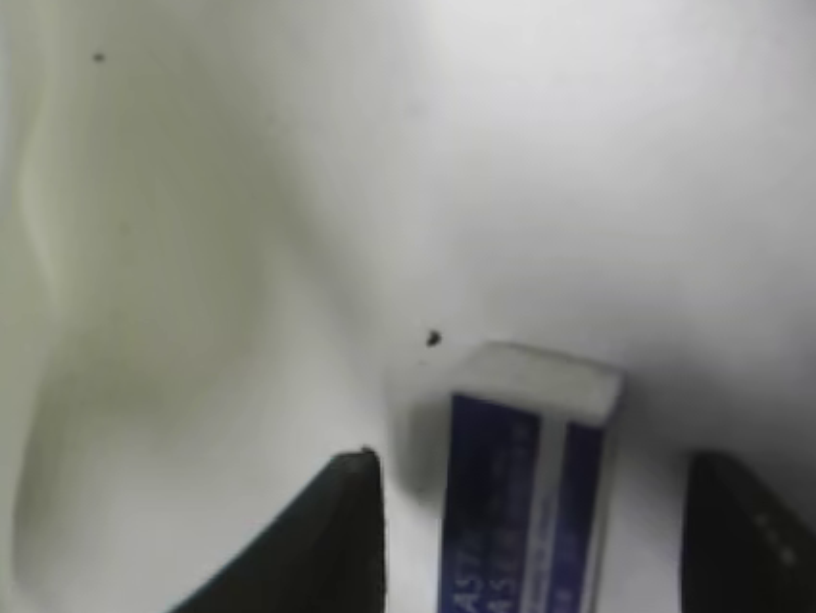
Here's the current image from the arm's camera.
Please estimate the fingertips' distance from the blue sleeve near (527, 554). ~8 mm.
